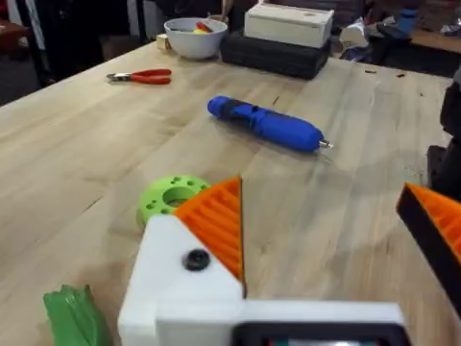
To grasp the blue screwdriver, what opening width is needed? Use cm. Say it as you would aloud. four centimetres
The blue screwdriver — real length? Use cm. Say it as you would aloud. twenty-two centimetres
